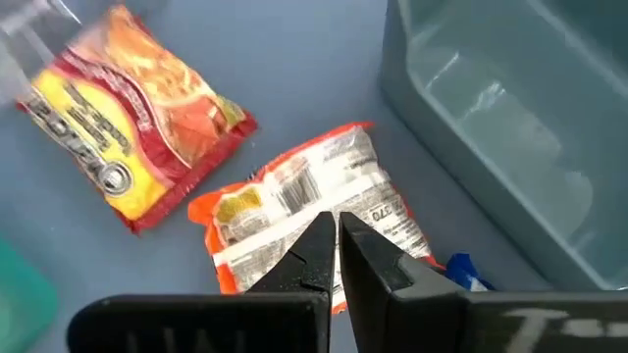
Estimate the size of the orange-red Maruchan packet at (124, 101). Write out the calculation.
Physical size ≈ 13.1 cm
Edges: (71, 45), (199, 181)
Apparent size = √((199 − 71)² + (181 − 45)²) = 187 px
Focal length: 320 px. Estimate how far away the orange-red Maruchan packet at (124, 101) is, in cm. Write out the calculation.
Depth = focal length × physical size ÷ apparent size = 320 × 13.1 ÷ 187 = 22.4 cm
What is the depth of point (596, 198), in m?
0.230
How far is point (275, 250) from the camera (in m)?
0.197
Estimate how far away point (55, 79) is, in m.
0.216
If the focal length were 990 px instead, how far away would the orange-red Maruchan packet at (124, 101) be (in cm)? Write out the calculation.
Depth = focal length × physical size ÷ apparent size = 990 × 13.1 ÷ 187 = 69.4 cm
